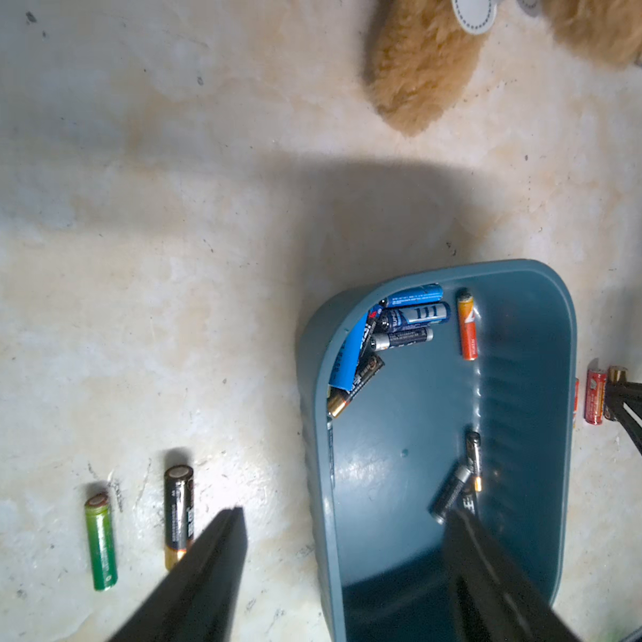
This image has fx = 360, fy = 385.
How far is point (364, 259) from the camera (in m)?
0.215
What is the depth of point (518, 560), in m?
0.259
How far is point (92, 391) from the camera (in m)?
0.167
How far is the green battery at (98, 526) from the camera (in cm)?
17.1
